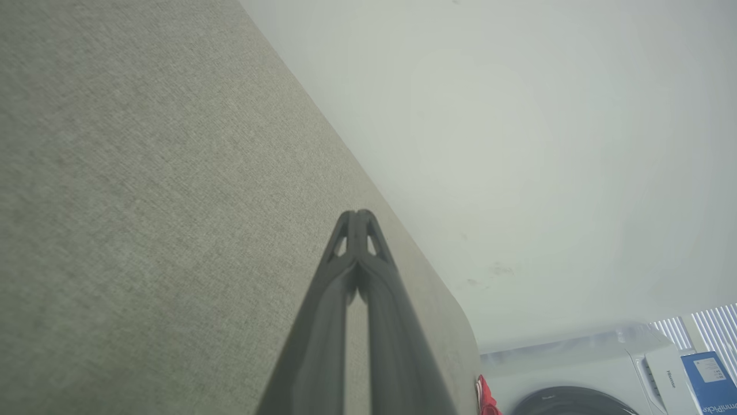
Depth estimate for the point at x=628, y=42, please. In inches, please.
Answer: About 18.9 inches
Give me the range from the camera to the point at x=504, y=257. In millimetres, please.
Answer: About 809 millimetres
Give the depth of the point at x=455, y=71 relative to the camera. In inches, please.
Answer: About 21.3 inches
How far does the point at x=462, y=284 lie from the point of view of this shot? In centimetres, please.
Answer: About 89.2 centimetres
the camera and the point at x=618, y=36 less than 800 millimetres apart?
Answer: Yes
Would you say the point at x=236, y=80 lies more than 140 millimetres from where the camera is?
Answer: Yes
